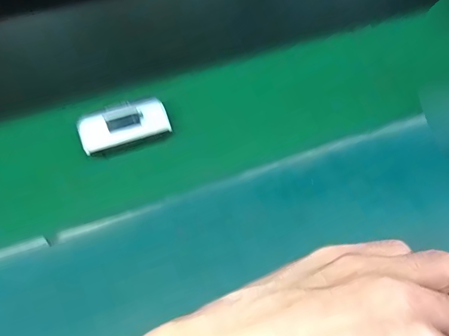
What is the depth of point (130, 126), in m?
0.338
